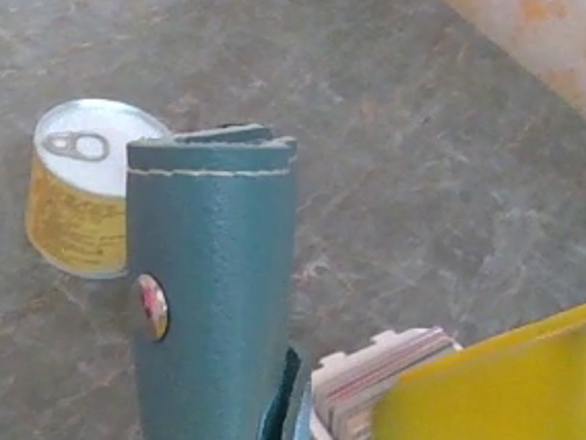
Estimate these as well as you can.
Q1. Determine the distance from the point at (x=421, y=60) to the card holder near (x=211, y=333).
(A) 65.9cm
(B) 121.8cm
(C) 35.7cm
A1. (A)

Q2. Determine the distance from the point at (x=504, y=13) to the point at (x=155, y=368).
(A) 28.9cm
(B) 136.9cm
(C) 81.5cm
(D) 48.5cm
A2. (C)

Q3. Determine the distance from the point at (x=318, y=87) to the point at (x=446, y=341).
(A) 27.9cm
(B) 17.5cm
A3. (A)

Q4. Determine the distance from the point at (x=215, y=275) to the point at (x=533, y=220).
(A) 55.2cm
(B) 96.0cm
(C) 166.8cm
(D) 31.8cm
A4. (A)

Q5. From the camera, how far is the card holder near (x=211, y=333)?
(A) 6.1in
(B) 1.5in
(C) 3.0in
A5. (C)

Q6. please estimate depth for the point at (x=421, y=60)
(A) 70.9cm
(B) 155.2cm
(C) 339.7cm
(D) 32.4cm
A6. (A)

